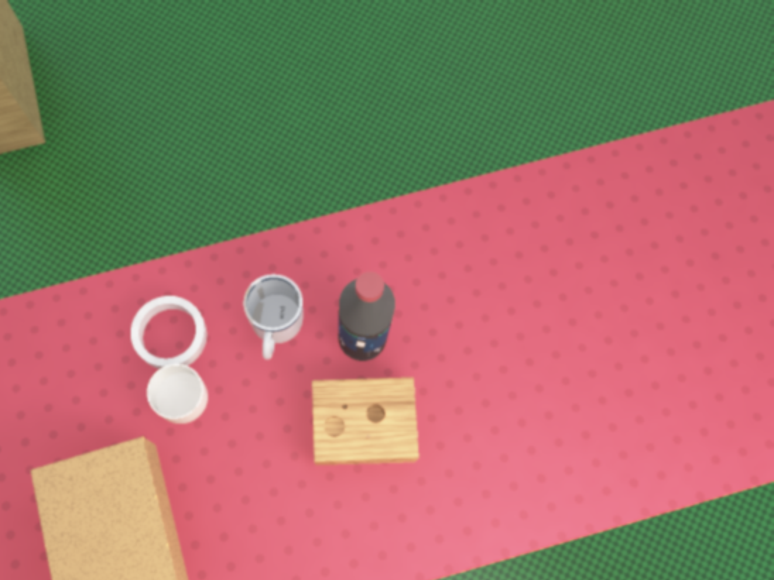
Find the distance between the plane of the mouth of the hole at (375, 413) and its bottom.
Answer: 2 cm
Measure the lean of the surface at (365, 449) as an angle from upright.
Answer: 90 degrees
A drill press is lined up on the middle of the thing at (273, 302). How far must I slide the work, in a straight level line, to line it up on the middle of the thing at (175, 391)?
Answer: 16 cm
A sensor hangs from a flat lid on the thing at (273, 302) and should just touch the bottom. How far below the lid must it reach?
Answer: 6 cm
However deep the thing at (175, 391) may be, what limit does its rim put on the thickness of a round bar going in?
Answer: 7 cm
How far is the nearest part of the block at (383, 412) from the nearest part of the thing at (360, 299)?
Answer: 3 cm
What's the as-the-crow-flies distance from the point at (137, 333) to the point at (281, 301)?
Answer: 19 cm
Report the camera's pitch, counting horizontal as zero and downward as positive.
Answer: 70 degrees
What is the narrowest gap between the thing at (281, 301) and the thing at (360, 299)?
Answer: 5 cm
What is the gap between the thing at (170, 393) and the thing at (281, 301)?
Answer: 8 cm
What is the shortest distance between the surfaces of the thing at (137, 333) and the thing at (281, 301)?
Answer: 6 cm
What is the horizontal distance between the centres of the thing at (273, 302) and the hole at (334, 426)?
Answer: 17 cm
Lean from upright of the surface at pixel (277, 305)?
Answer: 90 degrees
